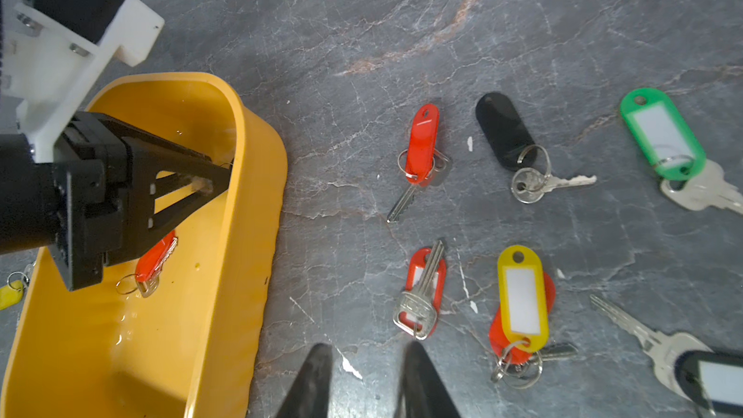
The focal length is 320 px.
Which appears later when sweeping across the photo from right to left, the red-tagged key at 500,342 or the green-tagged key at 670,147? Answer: The red-tagged key.
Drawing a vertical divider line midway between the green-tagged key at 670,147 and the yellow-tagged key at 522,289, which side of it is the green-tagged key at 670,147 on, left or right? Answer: Right.
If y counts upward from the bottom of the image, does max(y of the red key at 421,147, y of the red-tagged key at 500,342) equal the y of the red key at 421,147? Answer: Yes.
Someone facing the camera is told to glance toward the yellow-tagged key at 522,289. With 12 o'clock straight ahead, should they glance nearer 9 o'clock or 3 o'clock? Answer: 9 o'clock.
